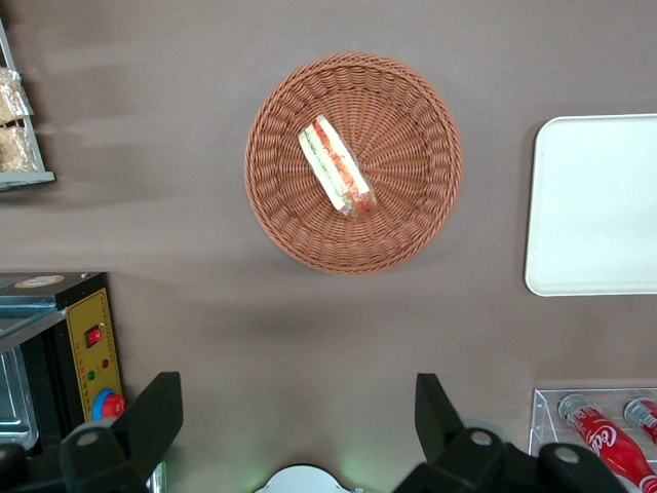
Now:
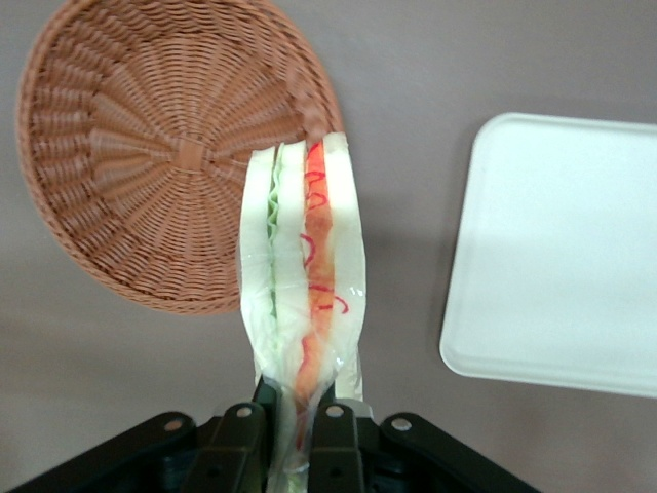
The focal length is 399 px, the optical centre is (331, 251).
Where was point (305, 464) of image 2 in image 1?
moved
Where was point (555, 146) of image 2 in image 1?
[589, 133]
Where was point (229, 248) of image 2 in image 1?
[377, 228]
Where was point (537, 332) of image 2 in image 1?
[590, 260]
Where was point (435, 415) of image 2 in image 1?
[525, 330]
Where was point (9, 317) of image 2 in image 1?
[215, 300]
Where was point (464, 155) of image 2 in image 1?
[529, 147]
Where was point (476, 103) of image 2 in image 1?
[534, 112]
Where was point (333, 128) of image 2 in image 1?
[454, 140]
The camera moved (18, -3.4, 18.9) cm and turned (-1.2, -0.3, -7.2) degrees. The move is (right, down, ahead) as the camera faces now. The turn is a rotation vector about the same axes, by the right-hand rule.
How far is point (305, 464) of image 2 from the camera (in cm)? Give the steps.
Match in image 1: it moved, so can't triangulate
Depth by eye ≈ 12.2 cm
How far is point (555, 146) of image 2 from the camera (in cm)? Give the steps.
Match in image 1: (589, 133)
Lens distortion: small
With the camera's turn undone = (589, 133) rotated by (1.2, 0.3, 7.2) degrees = (607, 157)
Disparity in x = 607 − 555 = 52 px
Pixels from centre = 607 − 331 = 276 px
Depth = (focal length × move right − pixels from centre × move ahead) / disparity = (399 × 18 − 276 × 18.9) / 52 = (7182 − 5216.4) / 52 = 1965.6 / 52 = 37.8 cm
